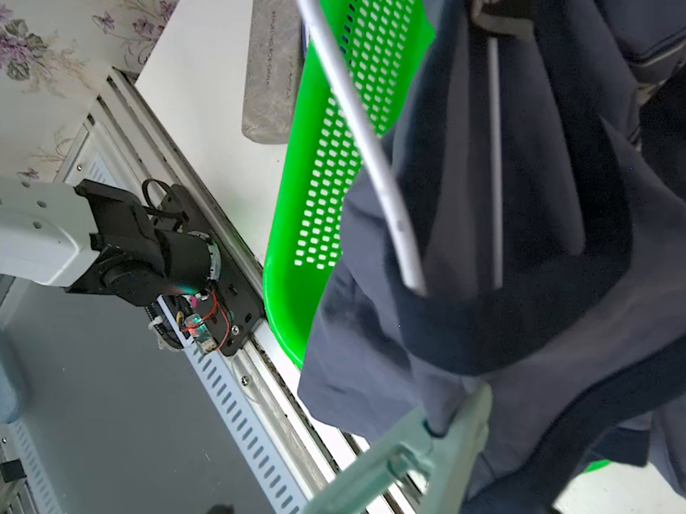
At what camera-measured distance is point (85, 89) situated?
0.639m

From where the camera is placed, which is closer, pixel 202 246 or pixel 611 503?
pixel 611 503

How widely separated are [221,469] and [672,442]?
424mm

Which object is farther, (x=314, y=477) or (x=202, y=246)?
(x=202, y=246)

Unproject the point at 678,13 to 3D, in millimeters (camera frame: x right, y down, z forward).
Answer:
(127, -85, 159)

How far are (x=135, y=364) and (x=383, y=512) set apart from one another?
0.359 meters

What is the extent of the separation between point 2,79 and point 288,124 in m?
0.400

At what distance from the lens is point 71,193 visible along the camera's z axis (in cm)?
36.8

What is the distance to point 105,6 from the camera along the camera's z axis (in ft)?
1.932

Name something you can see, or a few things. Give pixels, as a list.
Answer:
- mint-green clothespin [418, 458]

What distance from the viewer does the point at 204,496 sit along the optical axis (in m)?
0.479

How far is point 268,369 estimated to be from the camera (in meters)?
0.449

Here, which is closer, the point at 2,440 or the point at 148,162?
the point at 148,162

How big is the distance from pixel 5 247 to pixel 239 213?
214 mm

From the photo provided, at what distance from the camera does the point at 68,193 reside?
367 millimetres

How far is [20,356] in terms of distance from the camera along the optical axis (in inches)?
27.67

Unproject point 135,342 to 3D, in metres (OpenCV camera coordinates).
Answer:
(-0.256, 0.102, 0.563)

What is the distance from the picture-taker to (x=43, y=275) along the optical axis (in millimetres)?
343
